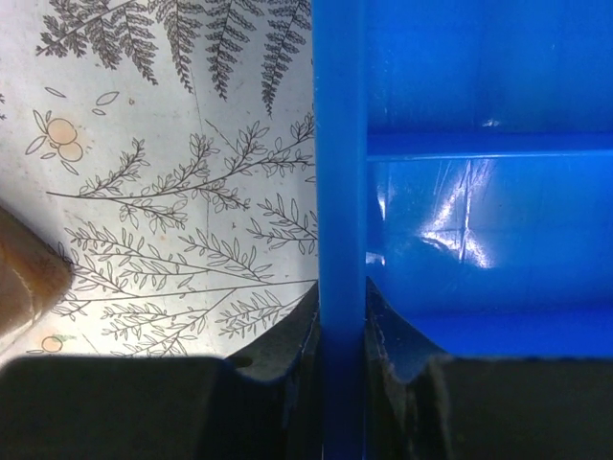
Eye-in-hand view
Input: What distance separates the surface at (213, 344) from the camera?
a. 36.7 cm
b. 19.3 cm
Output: b.
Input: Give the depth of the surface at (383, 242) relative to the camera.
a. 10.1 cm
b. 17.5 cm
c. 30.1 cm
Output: b.
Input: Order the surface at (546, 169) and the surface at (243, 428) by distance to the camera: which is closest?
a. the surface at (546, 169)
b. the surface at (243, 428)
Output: b.
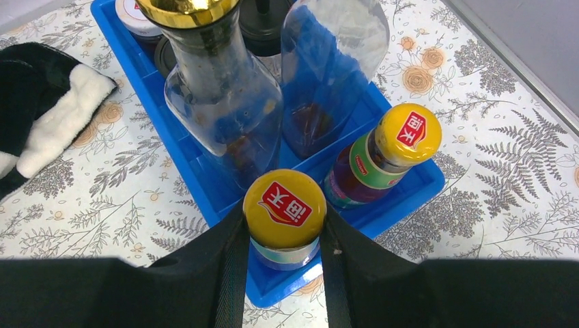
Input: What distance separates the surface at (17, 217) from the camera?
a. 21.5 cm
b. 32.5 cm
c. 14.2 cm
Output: b.
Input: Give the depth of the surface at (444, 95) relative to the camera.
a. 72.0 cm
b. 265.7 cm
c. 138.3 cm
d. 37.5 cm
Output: d.
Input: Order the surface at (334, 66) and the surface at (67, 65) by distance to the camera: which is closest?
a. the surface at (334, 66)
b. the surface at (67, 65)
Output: a.
